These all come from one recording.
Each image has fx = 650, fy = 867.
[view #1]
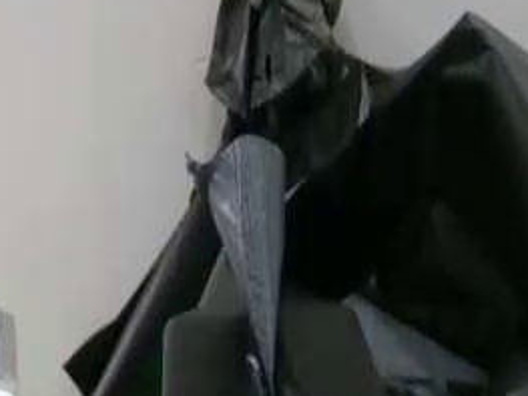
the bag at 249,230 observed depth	12.7 centimeters.
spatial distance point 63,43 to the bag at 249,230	27.2 centimeters.
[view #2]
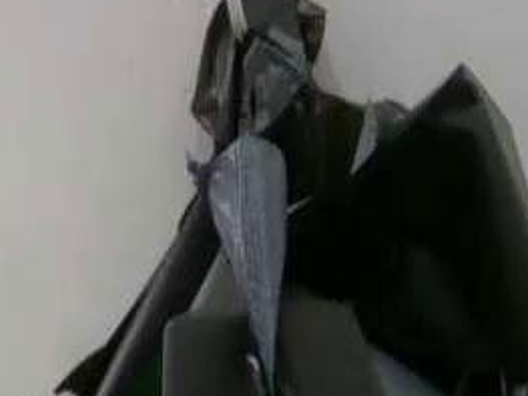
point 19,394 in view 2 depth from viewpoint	39.9 centimeters.
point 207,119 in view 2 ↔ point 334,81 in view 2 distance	6.5 centimeters.
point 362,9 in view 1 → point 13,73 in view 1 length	20.0 centimeters.
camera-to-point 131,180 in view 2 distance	36.4 centimeters.
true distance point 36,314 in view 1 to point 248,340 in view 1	30.6 centimeters.
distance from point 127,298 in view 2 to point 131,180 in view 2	5.2 centimeters.
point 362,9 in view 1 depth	31.9 centimeters.
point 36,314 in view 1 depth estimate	38.9 centimeters.
